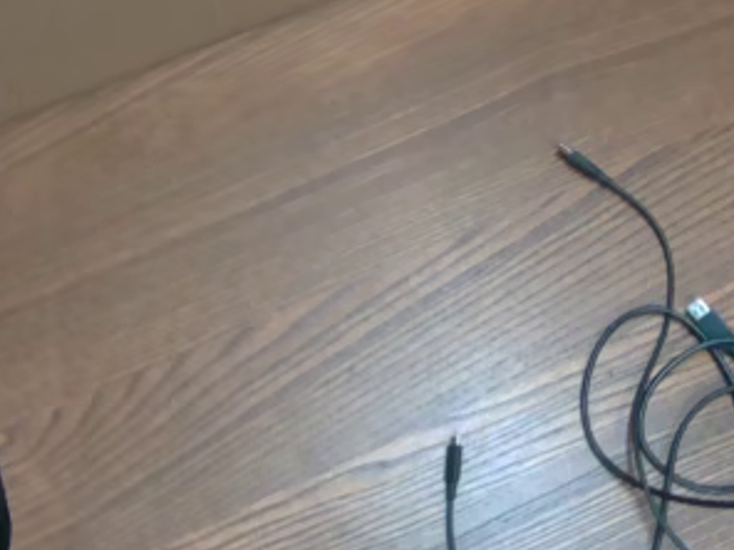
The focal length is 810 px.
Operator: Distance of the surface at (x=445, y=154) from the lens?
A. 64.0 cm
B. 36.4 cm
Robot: A.
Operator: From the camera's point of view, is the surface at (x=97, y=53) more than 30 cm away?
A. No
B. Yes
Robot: B.
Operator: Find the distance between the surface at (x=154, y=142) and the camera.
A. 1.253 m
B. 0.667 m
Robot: B.
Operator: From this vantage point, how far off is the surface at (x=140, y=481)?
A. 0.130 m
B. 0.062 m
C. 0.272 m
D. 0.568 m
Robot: D.
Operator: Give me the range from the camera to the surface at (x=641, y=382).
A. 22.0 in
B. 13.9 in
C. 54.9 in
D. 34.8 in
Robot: A.
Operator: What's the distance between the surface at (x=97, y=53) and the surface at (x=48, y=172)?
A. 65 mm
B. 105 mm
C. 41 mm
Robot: B.
